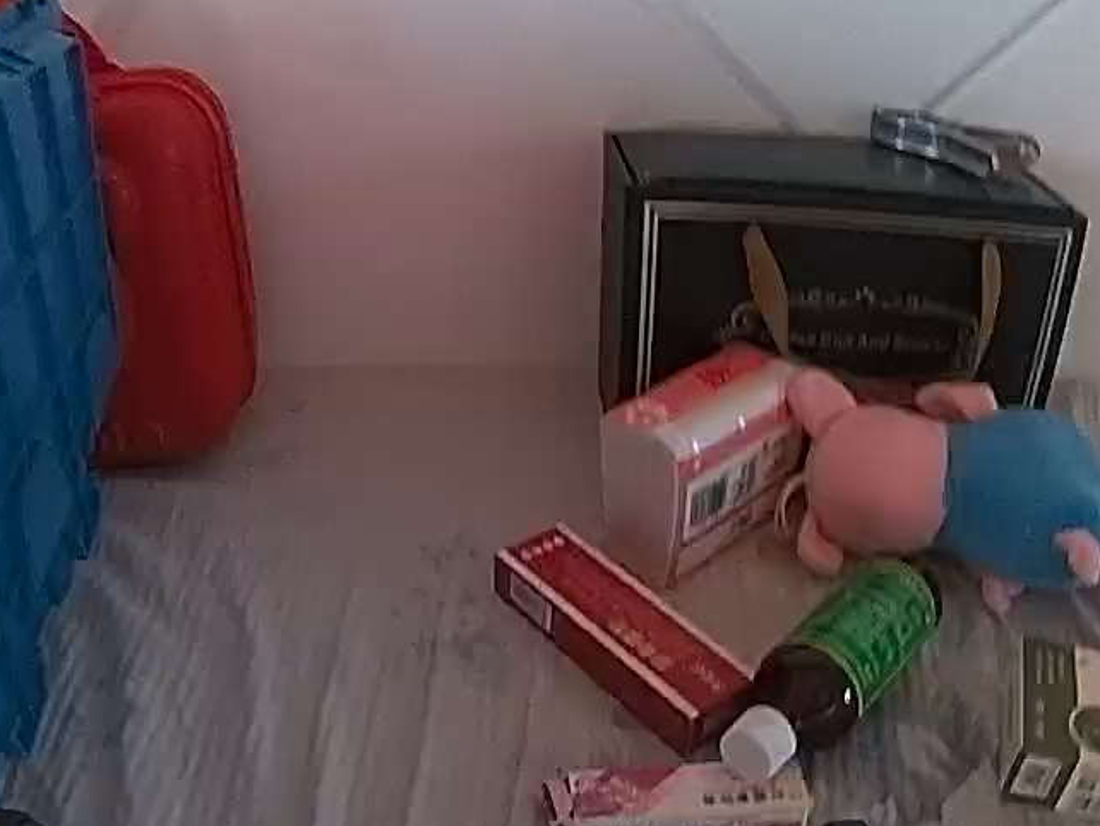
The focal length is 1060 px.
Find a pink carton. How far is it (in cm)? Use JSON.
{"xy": [703, 456], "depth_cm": 46.3}
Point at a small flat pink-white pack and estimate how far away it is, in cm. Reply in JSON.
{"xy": [674, 802], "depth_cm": 40.5}
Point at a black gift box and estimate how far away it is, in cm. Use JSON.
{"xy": [836, 273], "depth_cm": 49.1}
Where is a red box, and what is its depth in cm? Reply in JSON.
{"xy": [624, 638], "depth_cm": 46.1}
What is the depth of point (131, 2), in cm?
57.7
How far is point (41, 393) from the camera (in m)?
0.427
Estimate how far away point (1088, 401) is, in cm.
63.1
